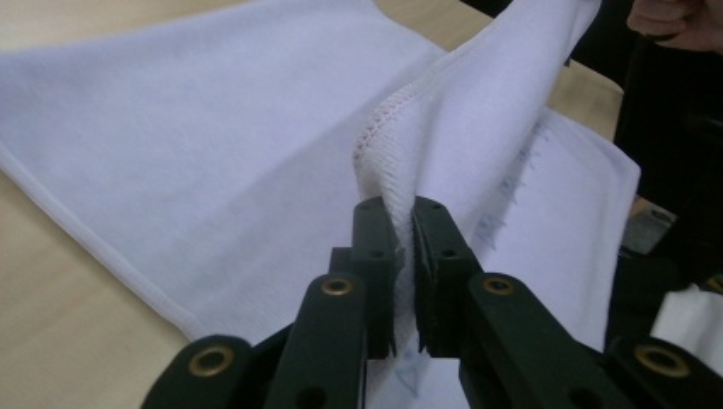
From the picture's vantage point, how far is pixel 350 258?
0.265 ft

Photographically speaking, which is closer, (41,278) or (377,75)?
(41,278)

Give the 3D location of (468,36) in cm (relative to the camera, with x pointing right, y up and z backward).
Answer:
(13.3, 21.1, -46.1)

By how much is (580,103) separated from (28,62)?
496 mm

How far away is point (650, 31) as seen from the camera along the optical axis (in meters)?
0.34

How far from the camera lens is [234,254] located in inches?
7.38

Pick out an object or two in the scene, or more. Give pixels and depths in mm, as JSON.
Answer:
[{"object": "stitched hem", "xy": [384, 144], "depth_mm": 124}]

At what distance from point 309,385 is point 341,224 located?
168 millimetres

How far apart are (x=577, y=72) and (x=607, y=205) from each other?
256mm

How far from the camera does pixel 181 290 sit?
16.9cm

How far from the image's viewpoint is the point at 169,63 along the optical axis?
0.880ft

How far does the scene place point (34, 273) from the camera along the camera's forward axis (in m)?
0.16

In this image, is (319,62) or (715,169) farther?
(715,169)

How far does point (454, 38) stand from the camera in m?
0.45

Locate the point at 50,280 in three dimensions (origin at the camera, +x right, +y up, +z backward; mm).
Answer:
(-134, -32, -158)

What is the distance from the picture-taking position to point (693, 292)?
319 mm

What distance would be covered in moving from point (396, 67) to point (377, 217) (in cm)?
28.6

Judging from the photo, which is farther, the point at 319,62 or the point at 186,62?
the point at 319,62
